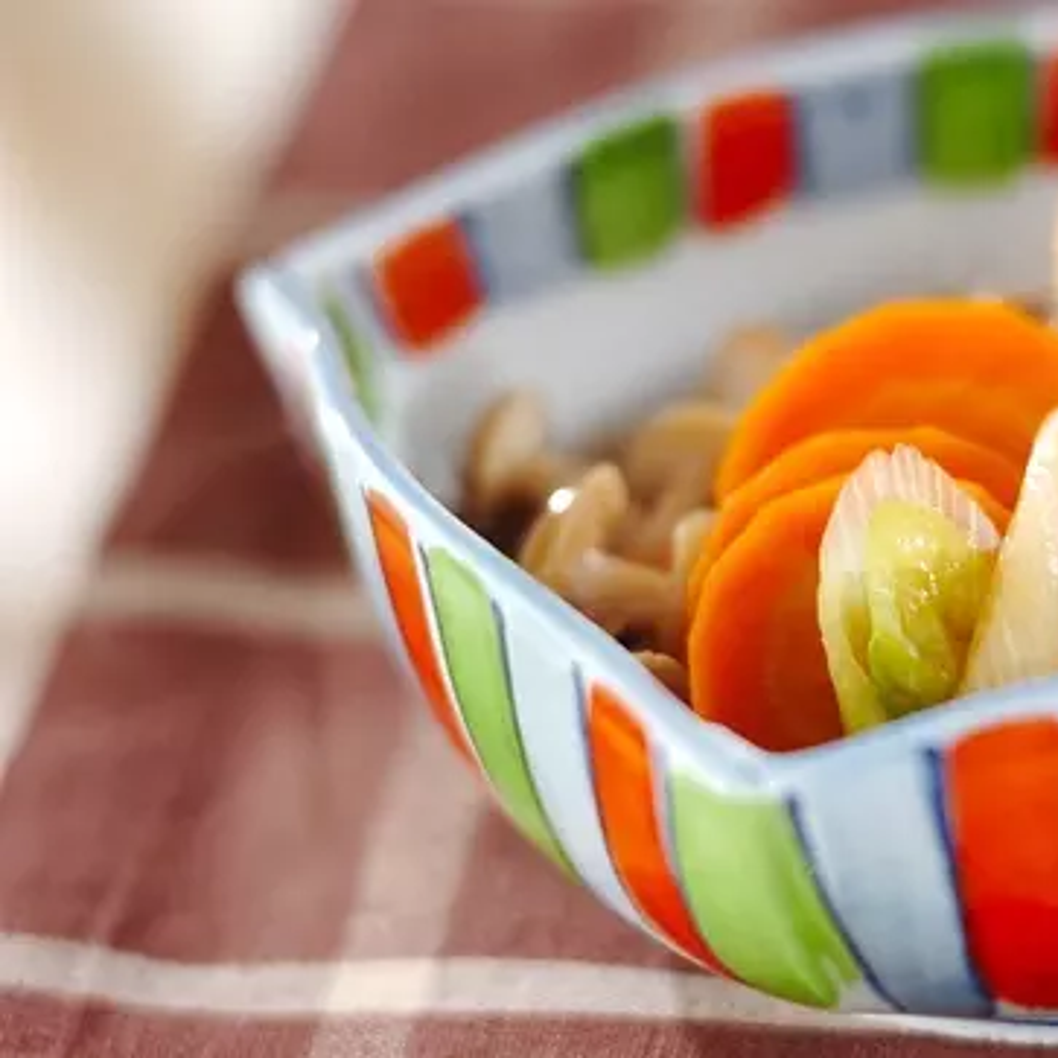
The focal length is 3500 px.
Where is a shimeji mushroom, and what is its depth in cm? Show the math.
Position in the image: (596, 563)
Edge pixels: (552, 496), (665, 648)
Span in pixels = √((665 - 552)² + (648 - 496)²) = 189 px
Actual span ≈ 1.9 cm
Distance from the camera = focal length × actual span / span in pixels = 3500 × 1.9 / 189 = 35.2 cm
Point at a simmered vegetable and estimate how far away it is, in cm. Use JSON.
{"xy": [934, 386], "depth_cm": 35.0}
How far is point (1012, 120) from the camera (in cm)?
42.1
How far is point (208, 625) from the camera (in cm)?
40.7
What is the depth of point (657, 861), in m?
0.30
